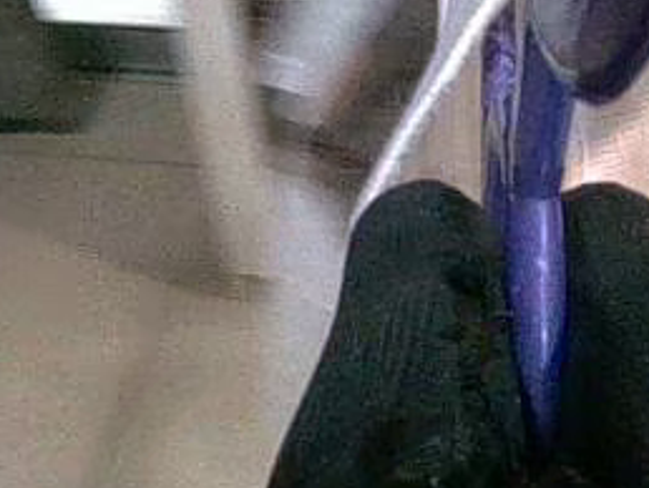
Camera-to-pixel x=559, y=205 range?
8.2 centimetres
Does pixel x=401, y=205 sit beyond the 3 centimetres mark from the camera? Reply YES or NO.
YES
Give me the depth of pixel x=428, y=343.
6.7 centimetres
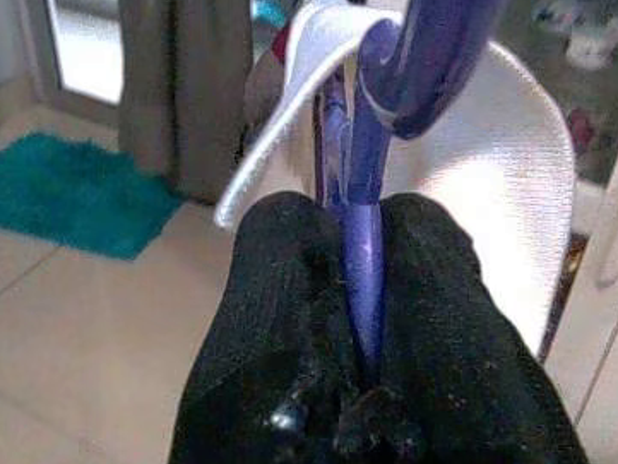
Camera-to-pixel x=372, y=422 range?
6.4 centimetres
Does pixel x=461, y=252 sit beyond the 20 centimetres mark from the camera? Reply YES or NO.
NO
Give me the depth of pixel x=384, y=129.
7.6 centimetres
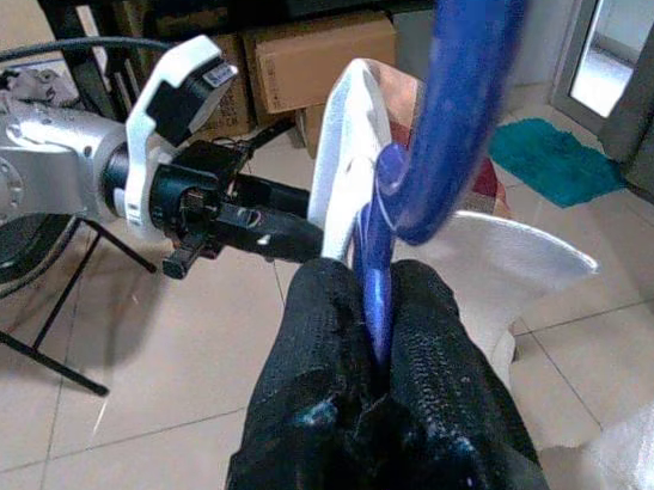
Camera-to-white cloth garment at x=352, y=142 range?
13.7 centimetres
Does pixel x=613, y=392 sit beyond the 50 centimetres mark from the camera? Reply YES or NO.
YES
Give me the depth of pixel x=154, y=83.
22.2 centimetres
